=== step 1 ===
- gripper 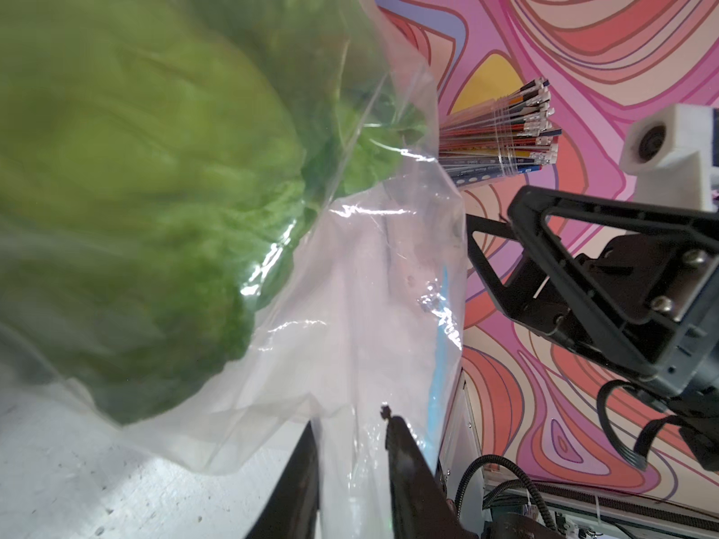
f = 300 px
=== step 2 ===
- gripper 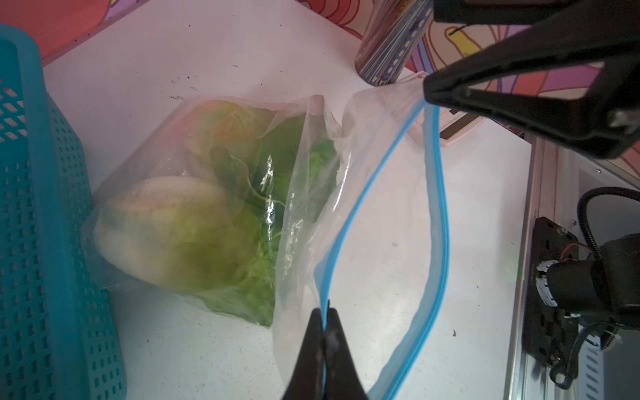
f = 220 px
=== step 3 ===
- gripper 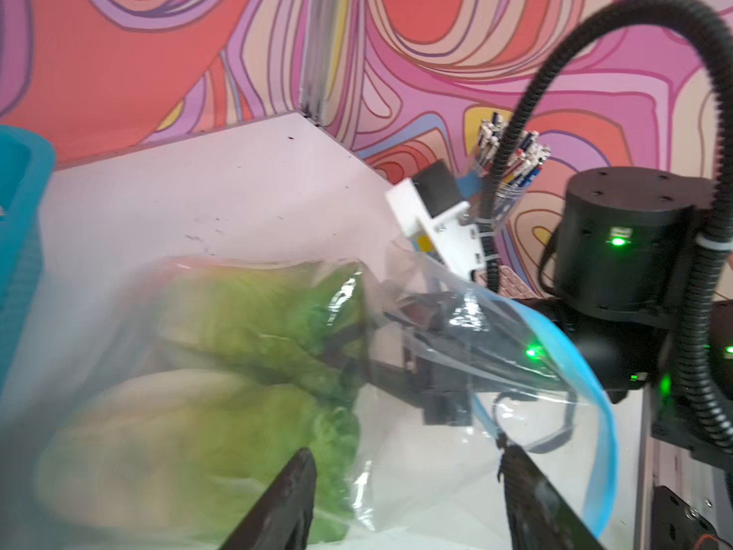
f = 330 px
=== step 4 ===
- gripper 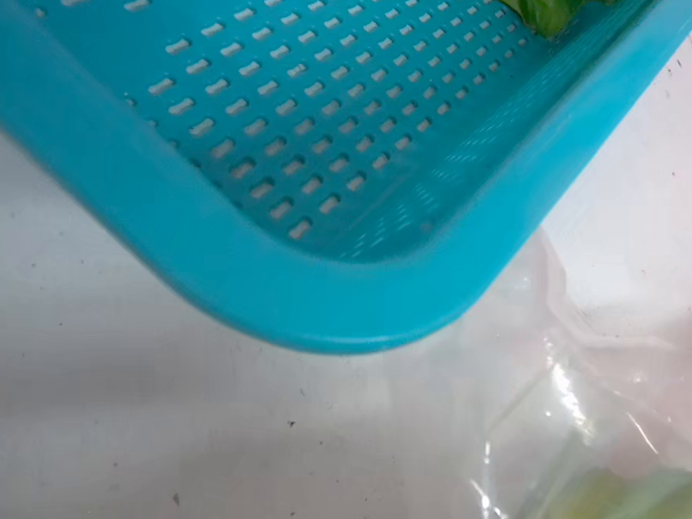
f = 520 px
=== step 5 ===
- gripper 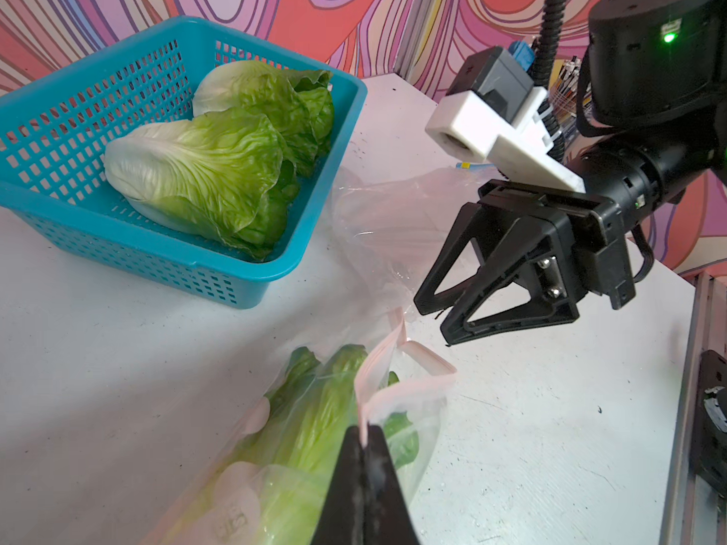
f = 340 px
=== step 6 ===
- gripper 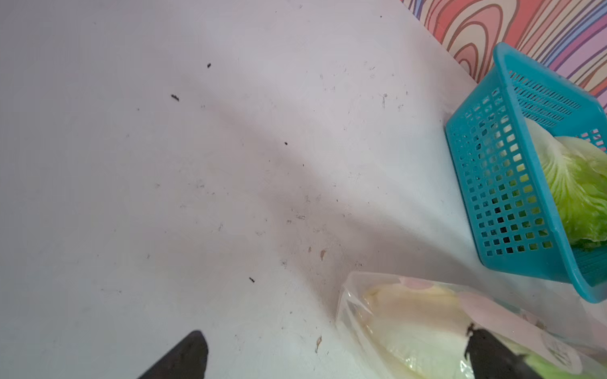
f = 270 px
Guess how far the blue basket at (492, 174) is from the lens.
0.284 m
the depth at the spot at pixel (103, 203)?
0.180 m
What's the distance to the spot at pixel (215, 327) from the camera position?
0.182 m
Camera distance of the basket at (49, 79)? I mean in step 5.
0.281 m
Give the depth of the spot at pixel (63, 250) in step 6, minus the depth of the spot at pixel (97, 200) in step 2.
-0.087 m
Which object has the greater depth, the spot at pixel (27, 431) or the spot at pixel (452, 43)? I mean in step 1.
the spot at pixel (452, 43)
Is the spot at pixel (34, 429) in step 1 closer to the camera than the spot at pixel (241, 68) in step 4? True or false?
true
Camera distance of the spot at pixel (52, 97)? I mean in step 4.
0.081 m
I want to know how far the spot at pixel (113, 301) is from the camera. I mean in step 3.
0.338 m
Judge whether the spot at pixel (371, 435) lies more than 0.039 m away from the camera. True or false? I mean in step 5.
true
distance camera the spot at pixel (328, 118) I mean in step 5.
0.426 m
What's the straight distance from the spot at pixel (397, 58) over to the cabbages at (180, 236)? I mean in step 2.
0.382 m
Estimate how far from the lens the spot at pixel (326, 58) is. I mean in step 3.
0.625 m
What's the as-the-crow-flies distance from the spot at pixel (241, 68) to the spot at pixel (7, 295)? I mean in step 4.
0.105 m
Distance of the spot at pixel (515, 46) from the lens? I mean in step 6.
0.420 m
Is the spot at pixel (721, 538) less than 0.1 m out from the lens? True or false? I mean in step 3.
false
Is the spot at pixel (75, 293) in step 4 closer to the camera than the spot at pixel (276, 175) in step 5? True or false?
true
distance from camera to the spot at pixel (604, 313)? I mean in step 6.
0.408 m
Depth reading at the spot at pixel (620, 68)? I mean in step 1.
0.361 m
